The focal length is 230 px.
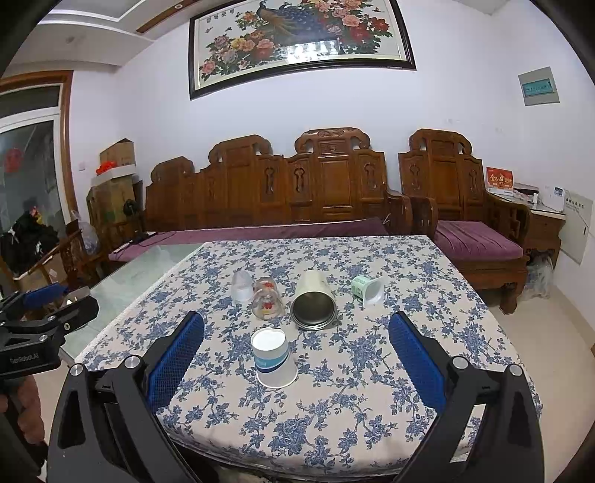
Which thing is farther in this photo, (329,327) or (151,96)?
(151,96)

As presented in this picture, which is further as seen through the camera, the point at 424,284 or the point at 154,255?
the point at 154,255

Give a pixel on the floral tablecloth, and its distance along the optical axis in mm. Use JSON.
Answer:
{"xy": [335, 409], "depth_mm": 271}

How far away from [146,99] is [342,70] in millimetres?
1859

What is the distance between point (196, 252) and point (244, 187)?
2.820 feet

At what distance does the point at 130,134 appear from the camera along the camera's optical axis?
1.707 meters

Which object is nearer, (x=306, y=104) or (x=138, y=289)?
(x=138, y=289)

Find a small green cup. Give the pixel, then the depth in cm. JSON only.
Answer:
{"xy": [368, 289], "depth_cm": 48.0}

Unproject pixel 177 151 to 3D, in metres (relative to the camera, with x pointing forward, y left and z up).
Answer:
(1.694, 1.048, 0.876)

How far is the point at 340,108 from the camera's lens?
4.449ft

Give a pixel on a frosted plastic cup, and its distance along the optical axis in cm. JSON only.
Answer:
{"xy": [242, 285], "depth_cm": 56.3}

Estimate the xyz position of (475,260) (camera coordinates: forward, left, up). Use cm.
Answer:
(84.2, -85.0, -4.7)

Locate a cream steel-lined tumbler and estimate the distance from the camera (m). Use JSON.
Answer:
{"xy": [314, 301], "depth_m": 0.468}

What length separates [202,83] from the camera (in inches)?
55.75

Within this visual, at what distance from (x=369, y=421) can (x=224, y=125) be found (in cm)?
191.1

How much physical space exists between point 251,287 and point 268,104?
1.462 meters

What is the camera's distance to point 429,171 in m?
1.324

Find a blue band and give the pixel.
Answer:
(274, 357)

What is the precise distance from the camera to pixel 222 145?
5.201ft

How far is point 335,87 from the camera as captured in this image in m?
1.300

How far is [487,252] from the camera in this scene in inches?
32.72

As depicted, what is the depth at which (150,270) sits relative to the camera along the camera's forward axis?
31.41 inches
